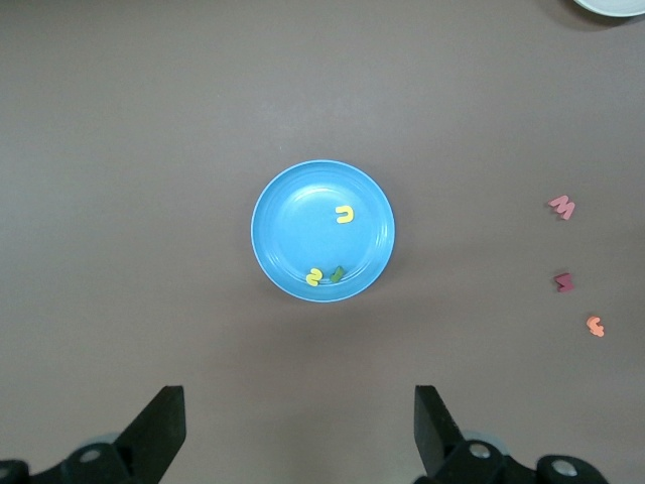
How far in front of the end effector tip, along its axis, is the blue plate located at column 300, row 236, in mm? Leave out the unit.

399

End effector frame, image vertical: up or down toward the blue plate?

up

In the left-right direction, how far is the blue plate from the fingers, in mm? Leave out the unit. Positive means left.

26

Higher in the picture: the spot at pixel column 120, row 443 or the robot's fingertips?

the robot's fingertips

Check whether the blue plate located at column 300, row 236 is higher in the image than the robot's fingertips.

yes

